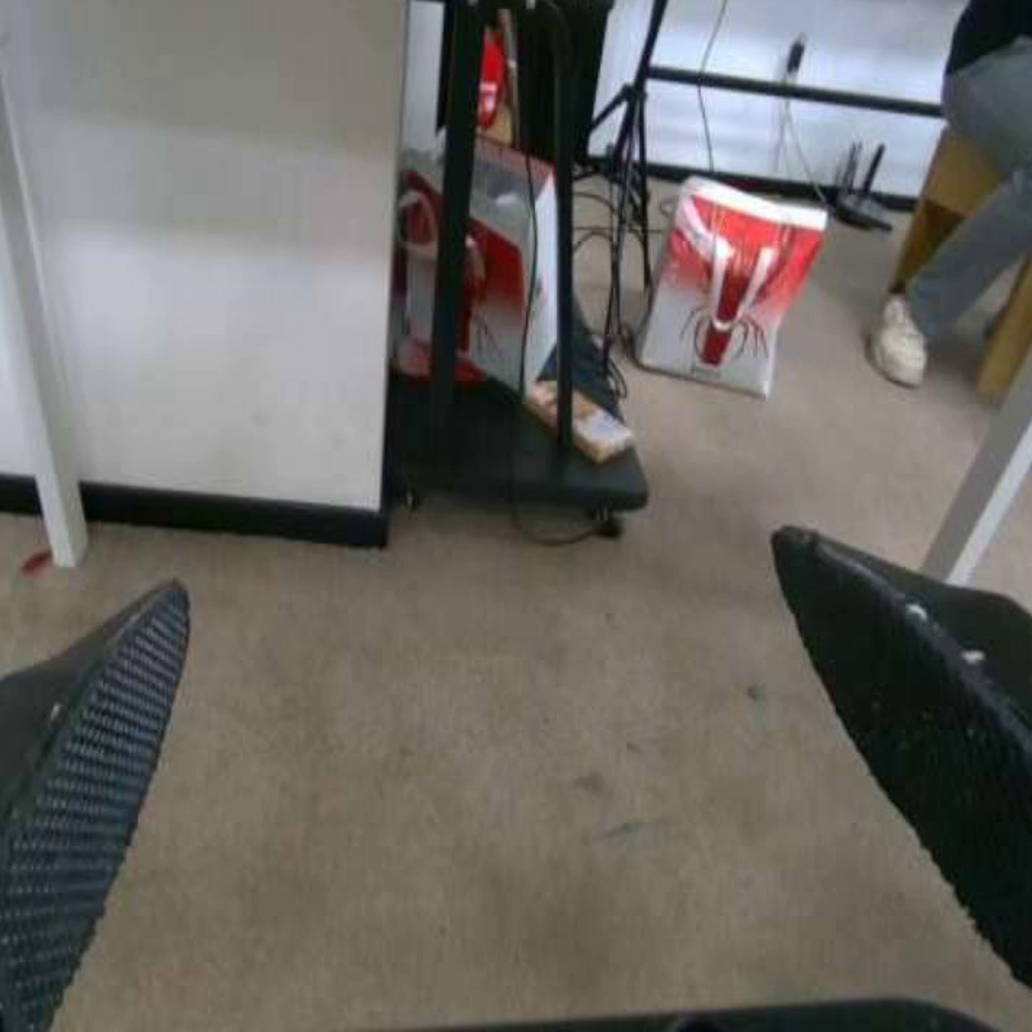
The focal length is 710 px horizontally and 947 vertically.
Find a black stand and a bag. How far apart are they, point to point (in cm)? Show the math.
Black stand: at (473, 441), depth: about 113.0 cm
Bag: at (739, 252), depth: about 141.3 cm
Offset across the image: about 63.6 cm
Depth offset = 141.3 - 113.0 = 28.3 cm
Total distance = sqrt(offset across the image^2 + depth offset^2) = sqrt(63.6^2 + 28.3^2) = 69.6 cm
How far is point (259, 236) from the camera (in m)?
0.853
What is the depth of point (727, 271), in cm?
142.2
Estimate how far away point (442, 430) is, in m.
1.090
